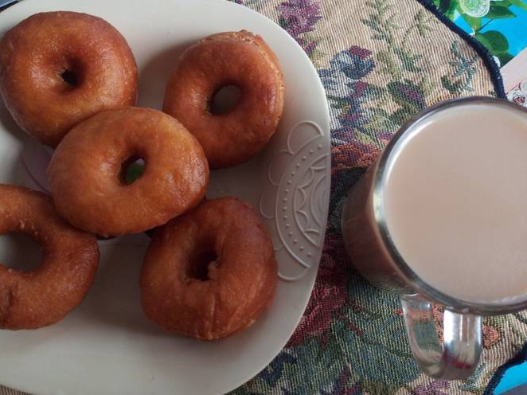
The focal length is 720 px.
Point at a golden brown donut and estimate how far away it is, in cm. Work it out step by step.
Position in the image: (103, 166)
Opposite edges: (49, 184), (205, 160)
Size in the image = √((205 - 49)² + (184 - 160)²) = 158 px
True size ≈ 8.1 cm
Depth = focal length × true size / size in the image = 720 × 8.1 / 158 = 36.9 cm
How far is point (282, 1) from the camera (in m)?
0.450
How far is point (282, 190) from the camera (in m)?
0.384
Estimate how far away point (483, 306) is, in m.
0.332
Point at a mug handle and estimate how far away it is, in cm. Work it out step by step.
Position in the image: (453, 338)
Opposite edges: (400, 299), (474, 369)
Size in the image = √((474 - 400)² + (369 - 299)²) = 102 px
True size ≈ 5.0 cm
Depth = focal length × true size / size in the image = 720 × 5.0 / 102 = 35.3 cm
